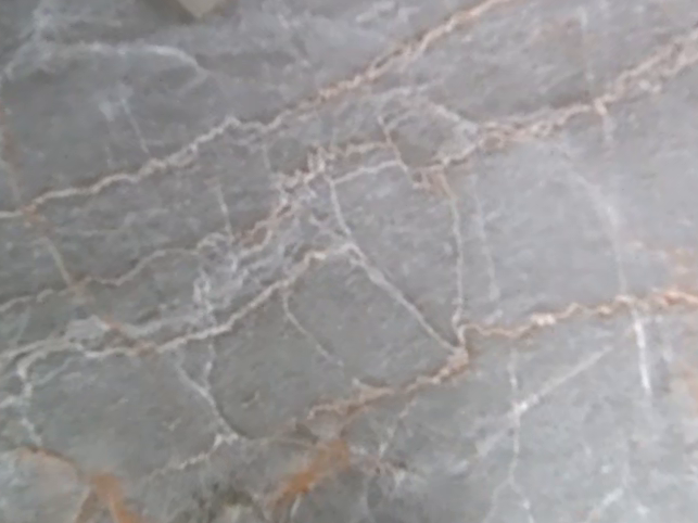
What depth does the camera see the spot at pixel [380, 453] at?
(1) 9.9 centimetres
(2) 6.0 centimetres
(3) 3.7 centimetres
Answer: 1
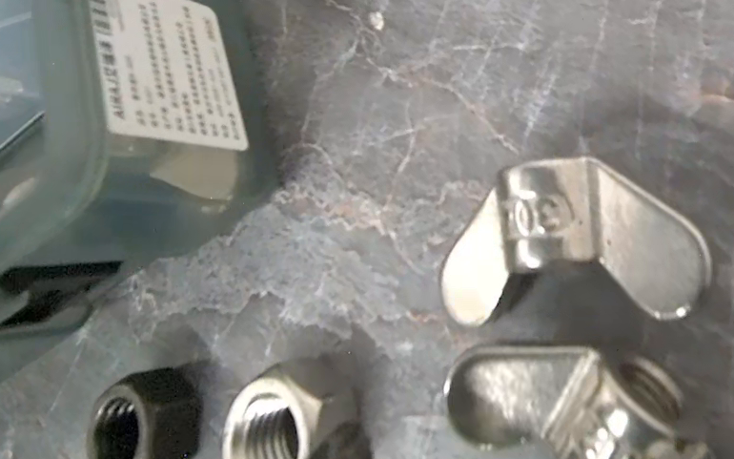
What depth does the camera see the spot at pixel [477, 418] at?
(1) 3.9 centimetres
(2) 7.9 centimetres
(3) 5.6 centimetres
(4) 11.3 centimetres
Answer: 4
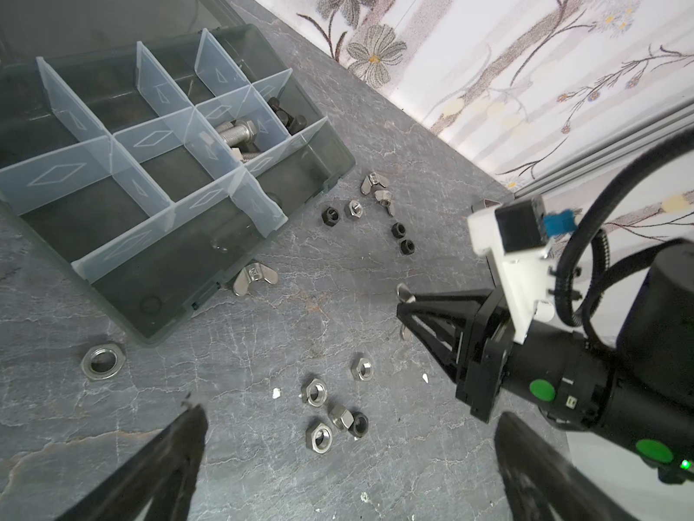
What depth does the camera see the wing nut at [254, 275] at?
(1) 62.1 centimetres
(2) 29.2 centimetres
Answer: 2
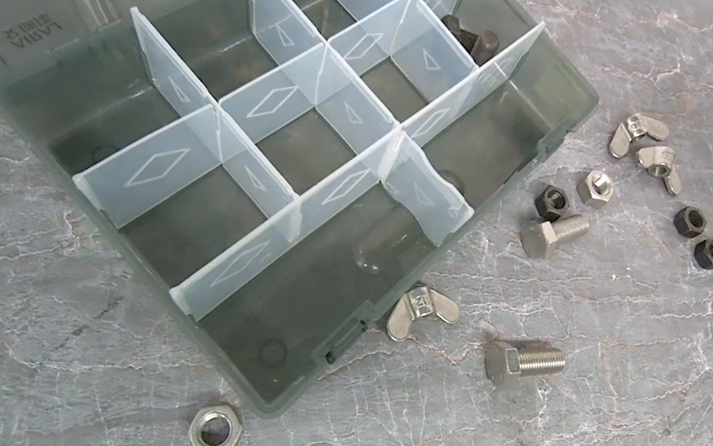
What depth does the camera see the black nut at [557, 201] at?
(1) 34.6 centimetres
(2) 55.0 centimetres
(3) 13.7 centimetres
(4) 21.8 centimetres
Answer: 1
